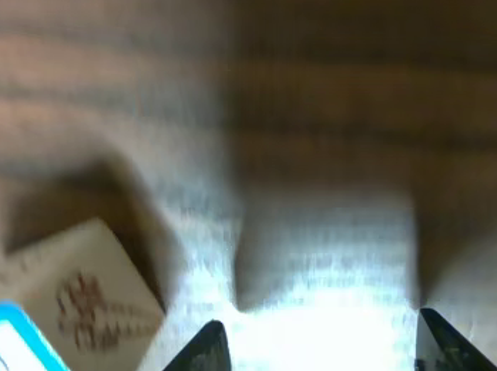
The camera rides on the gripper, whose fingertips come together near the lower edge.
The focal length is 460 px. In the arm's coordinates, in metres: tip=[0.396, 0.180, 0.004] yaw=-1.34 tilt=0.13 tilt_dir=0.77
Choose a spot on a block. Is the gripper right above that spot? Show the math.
Block: pixel (19, 370)
Going straight down, the gripper lands at: (313, 323)
Gap right in the picture ≈ -0.048 m
Gap up in the picture ≈ 0.008 m, after correcting for the viewing angle (in raw pixels, the point is below the landing spot)
Picture right, in the arm's axes = (cos(yaw), sin(yaw)) = (cos(-1.34), sin(-1.34)) = (0.229, -0.973)
Picture up, in the arm's axes = (-sin(yaw), cos(yaw)) = (0.973, 0.229)
Move = gap right × picture right + gap up × picture up = -0.048 × (0.229, -0.973) + 0.008 × (0.973, 0.229) = (-0.003, 0.049) m
Target = tip + move = (0.396, 0.180) + (-0.003, 0.049) = (0.393, 0.229) m
Length of the move = √((-0.003)² + 0.049²) = 0.049 m
Lined up (within 0.02 m)? 0.049 ≥ 0.02, so no
